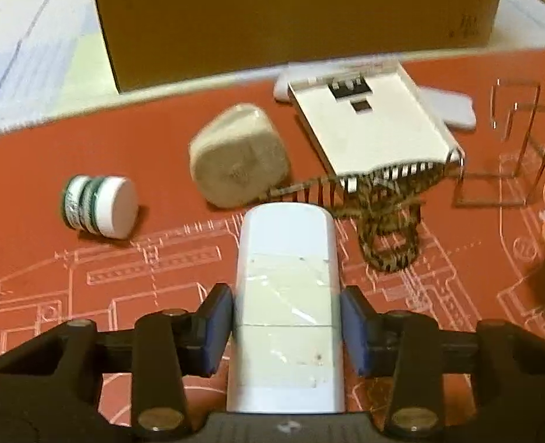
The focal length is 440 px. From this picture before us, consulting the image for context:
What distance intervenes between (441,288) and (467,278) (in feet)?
0.052

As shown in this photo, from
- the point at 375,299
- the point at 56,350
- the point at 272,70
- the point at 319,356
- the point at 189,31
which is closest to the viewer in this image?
the point at 56,350

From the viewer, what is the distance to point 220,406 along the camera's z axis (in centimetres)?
16.6

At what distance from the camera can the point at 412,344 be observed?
8.7 cm

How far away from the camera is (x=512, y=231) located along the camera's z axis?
22.0cm

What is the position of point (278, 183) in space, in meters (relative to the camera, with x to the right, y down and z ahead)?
(0.003, -0.020, 0.237)

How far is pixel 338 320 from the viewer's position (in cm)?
14.4

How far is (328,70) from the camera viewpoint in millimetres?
294

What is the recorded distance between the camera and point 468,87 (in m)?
0.311

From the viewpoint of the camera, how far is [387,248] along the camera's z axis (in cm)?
21.5

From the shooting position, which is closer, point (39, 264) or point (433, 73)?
point (39, 264)

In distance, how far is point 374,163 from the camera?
0.248m

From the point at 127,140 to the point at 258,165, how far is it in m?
0.109

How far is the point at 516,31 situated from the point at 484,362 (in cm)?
44.2

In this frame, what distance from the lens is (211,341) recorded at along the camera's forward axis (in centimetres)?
11.0

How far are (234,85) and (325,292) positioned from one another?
0.212m

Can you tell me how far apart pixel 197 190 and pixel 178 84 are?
114 millimetres

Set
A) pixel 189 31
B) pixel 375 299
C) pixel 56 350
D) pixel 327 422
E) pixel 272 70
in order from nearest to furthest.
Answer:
pixel 327 422 → pixel 56 350 → pixel 375 299 → pixel 189 31 → pixel 272 70

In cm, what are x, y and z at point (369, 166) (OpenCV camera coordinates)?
(5.6, -3.1, 24.7)

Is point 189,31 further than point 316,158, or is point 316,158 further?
point 189,31

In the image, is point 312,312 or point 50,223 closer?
point 312,312

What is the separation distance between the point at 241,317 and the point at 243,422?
82 mm

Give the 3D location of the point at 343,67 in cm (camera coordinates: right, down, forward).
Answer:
(5.4, -11.8, 31.5)
